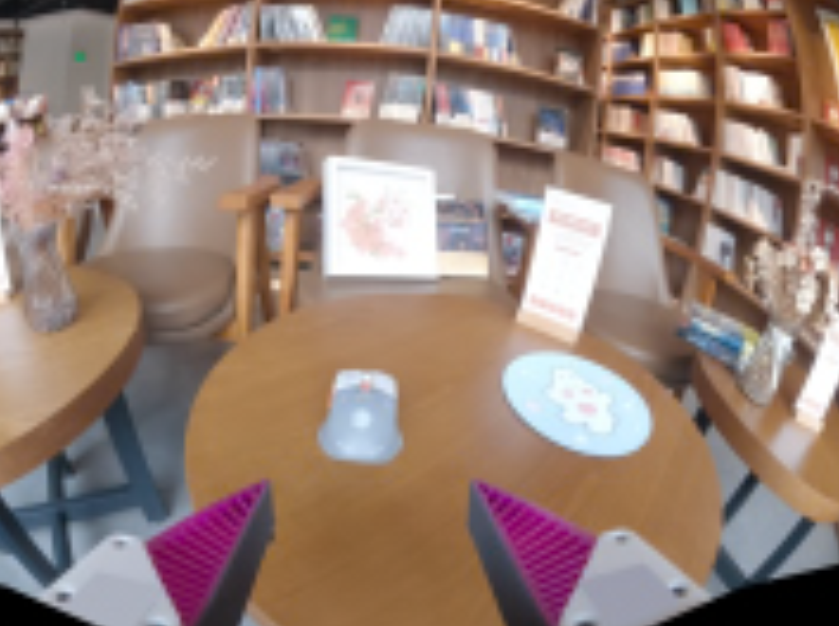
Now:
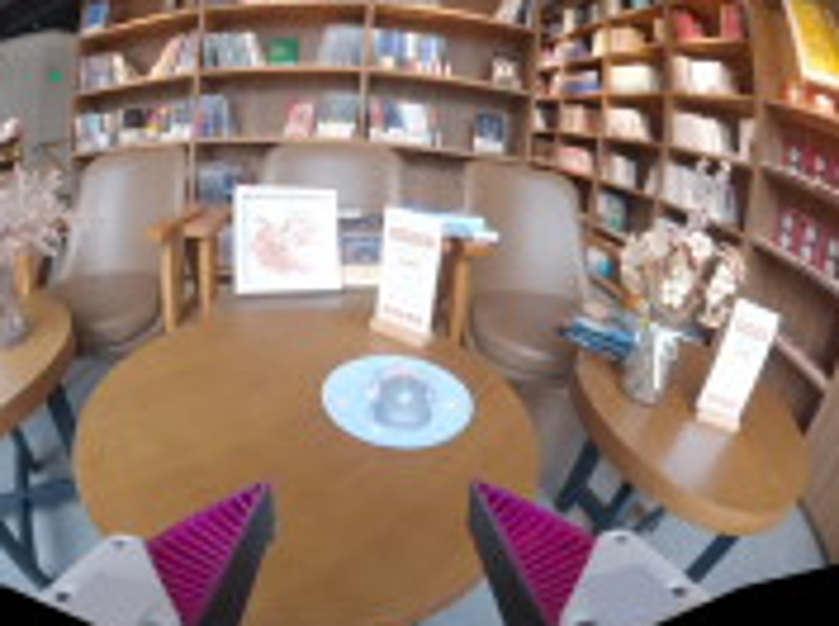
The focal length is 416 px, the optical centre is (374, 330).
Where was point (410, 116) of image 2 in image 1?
[476, 103]
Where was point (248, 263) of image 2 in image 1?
[341, 243]
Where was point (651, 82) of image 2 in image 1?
[702, 89]
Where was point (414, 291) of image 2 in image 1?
[571, 282]
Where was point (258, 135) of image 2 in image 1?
[315, 113]
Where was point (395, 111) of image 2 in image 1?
[462, 97]
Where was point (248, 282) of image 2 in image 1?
[340, 263]
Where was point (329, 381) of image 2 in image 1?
[507, 381]
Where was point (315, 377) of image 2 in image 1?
[487, 375]
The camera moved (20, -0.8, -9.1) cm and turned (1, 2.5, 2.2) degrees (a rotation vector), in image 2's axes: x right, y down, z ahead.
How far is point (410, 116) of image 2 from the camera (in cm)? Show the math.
In image 1: (476, 103)
Lens distortion: too large to triangulate
Depth by eye ≈ 186.6 cm
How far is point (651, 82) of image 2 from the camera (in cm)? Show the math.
In image 1: (702, 89)
Lens distortion: too large to triangulate
Depth by eye ≈ 184.0 cm
